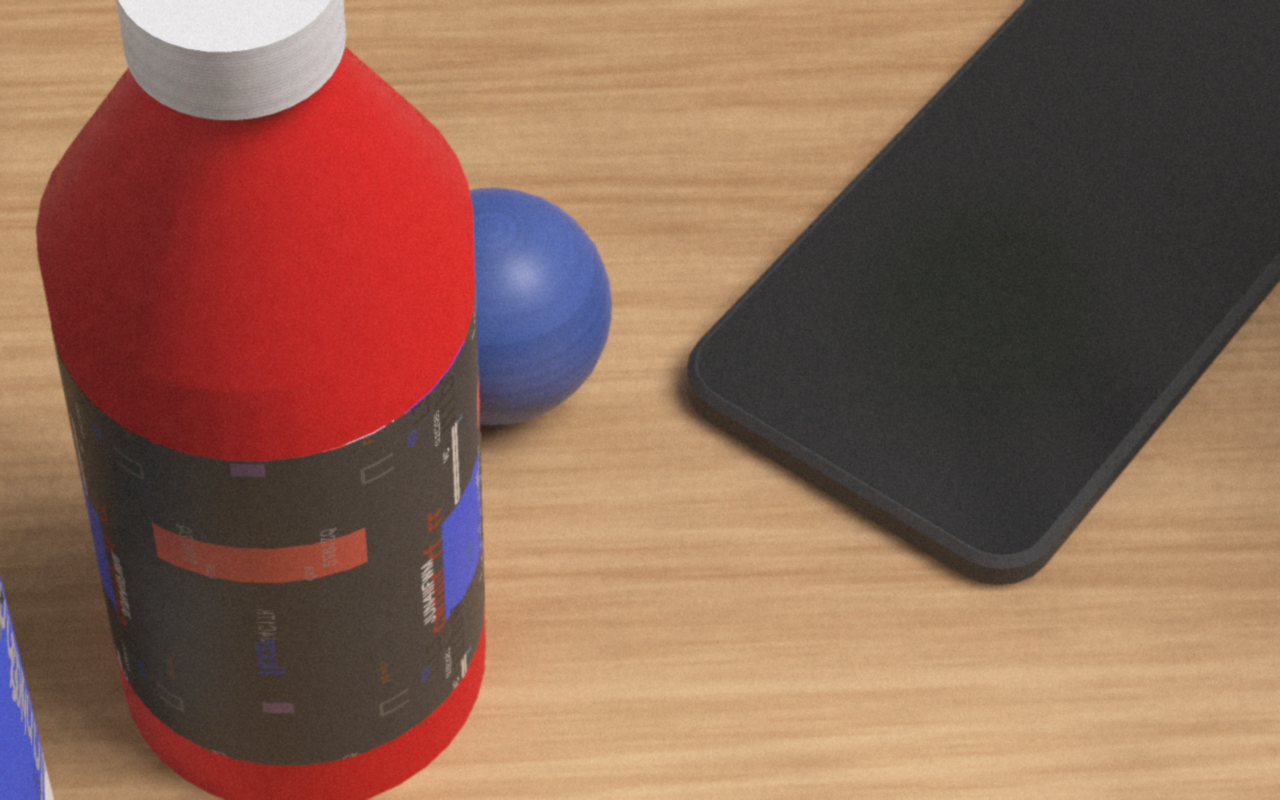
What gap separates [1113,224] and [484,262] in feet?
0.42

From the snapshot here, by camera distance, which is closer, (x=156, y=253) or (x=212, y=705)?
(x=156, y=253)

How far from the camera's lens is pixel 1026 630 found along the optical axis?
0.56 metres

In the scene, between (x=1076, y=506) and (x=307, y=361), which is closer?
(x=307, y=361)

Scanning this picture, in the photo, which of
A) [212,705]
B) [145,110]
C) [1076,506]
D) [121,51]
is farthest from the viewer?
[121,51]

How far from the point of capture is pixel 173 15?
16.34 inches

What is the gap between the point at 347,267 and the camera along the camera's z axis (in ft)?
1.44

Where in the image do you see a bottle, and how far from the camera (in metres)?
[273,400], 0.443 metres

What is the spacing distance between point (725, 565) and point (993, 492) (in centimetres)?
5.0

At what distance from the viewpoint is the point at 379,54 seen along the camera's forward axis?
0.64 meters

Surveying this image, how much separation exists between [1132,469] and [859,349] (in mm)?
54

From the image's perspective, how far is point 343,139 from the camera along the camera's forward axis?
0.43 meters

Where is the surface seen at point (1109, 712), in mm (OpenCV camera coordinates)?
(81, 54, 547)

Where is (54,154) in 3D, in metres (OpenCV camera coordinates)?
(-0.115, -0.048, 0.621)

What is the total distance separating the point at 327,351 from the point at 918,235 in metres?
0.19

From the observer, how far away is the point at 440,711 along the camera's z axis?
1.737 ft

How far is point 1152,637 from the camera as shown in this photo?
557 millimetres

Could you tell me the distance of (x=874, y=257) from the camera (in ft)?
1.96
